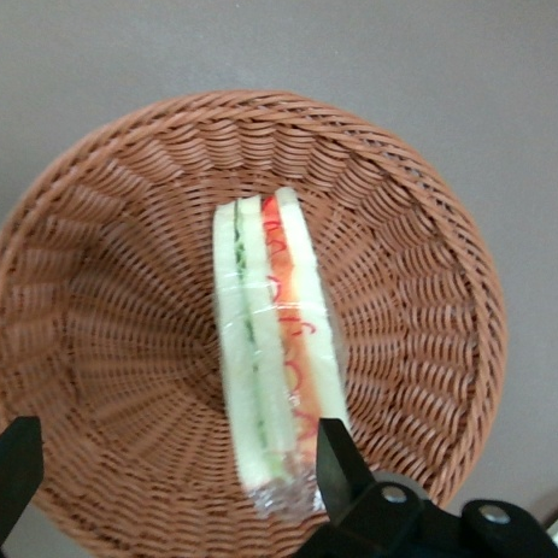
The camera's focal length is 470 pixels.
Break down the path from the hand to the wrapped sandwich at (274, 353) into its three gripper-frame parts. Right: 1.5 inches, then up: 0.4 inches, then forward: 1.8 inches
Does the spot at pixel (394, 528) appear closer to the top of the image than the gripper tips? No
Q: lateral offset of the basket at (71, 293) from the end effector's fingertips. Left: 3.1 inches
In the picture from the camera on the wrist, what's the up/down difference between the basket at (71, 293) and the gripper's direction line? Up: 0.7 inches
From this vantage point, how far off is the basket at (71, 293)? About 11.7 inches
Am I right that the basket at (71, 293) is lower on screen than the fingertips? No
